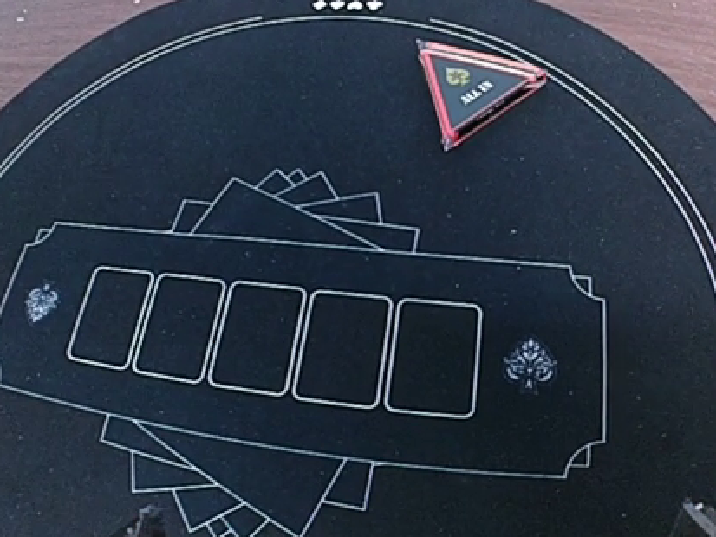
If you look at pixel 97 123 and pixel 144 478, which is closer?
pixel 144 478

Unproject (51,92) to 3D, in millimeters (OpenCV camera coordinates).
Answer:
(-193, -106, 322)

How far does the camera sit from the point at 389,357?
0.224 meters

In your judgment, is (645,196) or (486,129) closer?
(645,196)

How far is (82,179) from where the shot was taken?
28.5 cm

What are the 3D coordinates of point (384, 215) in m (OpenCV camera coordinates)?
(0.011, -0.023, 0.252)

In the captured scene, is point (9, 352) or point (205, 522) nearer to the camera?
point (205, 522)

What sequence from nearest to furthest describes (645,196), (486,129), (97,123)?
1. (645,196)
2. (486,129)
3. (97,123)

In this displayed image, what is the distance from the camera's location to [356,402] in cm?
21.7

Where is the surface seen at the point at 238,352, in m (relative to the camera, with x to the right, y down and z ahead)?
(-0.048, 0.034, 0.232)

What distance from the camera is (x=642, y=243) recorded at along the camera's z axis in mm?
231

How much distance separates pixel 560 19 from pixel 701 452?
23.9 centimetres

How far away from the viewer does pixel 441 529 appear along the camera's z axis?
19.2cm

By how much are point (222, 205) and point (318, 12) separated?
0.449ft

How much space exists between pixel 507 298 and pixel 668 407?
78mm

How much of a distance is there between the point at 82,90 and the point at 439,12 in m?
0.216

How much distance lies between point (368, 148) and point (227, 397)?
0.421 feet

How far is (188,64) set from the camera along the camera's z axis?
1.027 feet

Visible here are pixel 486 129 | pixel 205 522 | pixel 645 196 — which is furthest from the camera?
pixel 486 129

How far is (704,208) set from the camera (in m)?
0.234

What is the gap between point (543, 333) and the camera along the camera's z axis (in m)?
0.220

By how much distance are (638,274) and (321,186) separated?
14.4 cm

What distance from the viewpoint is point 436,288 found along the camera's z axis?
0.234 metres
